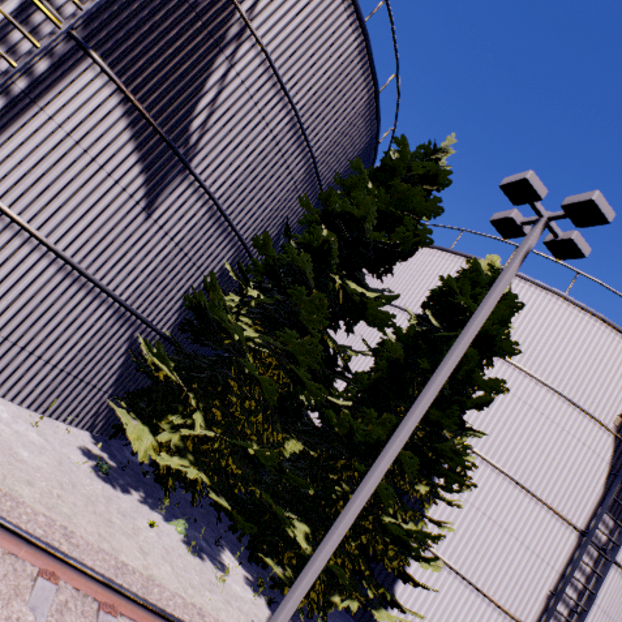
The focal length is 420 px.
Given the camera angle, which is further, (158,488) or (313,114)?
(313,114)

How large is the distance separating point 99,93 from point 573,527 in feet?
54.2

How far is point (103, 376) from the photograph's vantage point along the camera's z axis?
911 centimetres

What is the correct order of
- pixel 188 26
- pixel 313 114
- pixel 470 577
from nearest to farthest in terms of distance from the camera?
1. pixel 188 26
2. pixel 313 114
3. pixel 470 577

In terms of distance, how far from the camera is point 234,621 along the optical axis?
22.5 feet

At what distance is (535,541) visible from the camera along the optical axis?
12739 millimetres

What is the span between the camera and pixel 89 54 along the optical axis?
7.13m

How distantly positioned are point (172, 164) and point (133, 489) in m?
6.82

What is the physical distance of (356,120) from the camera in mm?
12226

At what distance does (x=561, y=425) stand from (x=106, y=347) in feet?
43.7

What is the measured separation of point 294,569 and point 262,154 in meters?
9.69

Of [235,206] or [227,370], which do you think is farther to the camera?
[227,370]

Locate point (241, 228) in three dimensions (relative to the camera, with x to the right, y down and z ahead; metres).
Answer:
(-1.79, -2.10, 10.46)

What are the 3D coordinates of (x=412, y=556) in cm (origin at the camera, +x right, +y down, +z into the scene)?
(213, 523, 927)

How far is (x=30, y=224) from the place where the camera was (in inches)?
281

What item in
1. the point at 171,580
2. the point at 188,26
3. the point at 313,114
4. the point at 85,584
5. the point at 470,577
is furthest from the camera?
the point at 470,577

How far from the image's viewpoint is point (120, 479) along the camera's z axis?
846cm

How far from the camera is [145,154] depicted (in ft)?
26.4

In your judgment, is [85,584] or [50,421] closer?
[85,584]

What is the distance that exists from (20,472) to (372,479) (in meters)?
5.77

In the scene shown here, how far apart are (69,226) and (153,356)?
319 cm

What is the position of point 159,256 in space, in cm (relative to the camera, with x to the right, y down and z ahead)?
(-336, -122, 894)

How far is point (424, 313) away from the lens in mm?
13247
